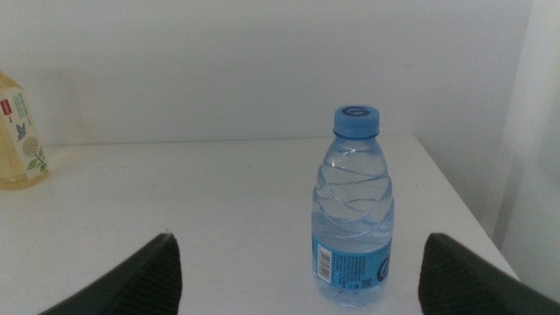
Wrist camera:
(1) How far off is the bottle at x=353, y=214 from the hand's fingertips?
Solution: 16.9 centimeters.
